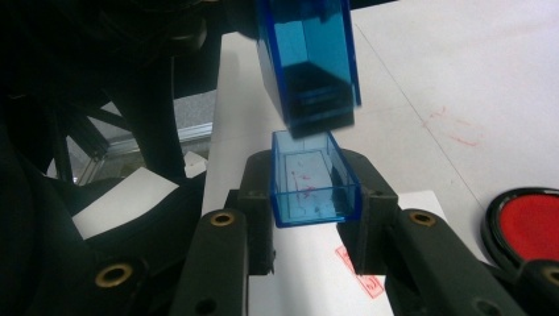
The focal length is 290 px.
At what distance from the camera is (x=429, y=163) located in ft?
0.73

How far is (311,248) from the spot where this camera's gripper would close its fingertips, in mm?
98

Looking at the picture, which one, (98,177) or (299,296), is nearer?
(299,296)

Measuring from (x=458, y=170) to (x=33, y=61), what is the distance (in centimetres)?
39.5

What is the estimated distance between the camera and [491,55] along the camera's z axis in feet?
0.99

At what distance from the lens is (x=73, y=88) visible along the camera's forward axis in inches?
12.23

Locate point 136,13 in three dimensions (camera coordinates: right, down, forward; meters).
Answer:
(-0.124, -0.125, 0.248)

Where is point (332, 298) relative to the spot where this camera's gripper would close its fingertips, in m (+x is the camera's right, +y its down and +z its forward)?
(0.023, 0.077, 0.057)

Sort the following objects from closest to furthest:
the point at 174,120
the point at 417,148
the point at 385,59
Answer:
the point at 417,148, the point at 385,59, the point at 174,120

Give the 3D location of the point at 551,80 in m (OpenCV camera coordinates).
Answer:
(0.249, -0.070, 0.260)

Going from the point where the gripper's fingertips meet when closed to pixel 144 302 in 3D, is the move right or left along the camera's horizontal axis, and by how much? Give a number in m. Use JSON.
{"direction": "left", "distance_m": 0.035}

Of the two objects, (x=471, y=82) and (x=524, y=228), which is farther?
(x=471, y=82)

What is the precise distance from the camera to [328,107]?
0.257ft

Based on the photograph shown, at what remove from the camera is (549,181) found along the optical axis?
195 millimetres

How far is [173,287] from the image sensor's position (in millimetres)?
64

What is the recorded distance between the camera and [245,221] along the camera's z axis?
0.07m

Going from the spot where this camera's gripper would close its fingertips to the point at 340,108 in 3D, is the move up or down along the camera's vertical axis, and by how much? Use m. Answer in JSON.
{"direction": "up", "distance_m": 0.020}

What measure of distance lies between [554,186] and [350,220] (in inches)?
7.88

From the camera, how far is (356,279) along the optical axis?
0.17 metres

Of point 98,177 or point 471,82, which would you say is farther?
point 98,177

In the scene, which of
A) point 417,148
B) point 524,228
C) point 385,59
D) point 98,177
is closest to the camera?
point 524,228

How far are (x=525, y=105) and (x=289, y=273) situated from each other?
24.6 cm

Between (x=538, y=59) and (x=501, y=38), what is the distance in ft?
0.17

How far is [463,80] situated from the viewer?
0.925 feet

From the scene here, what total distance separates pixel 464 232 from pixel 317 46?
0.535ft

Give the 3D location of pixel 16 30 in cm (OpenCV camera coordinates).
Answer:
(-24.1, -11.6, 26.2)

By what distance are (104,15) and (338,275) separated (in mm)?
268
